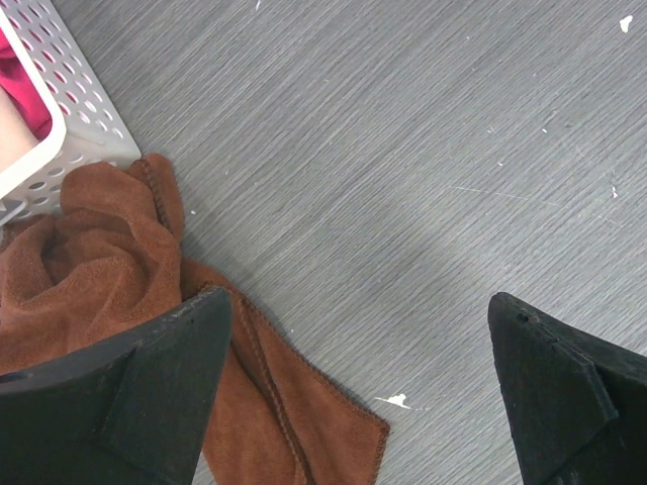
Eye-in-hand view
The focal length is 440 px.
Compute the distance from the fingertips to the brown cloth at [108, 263]. Measure in centimeters.
=> 16.5 cm
What about the white basket at [69, 111], within 12 cm of the jaw tips?
=> no
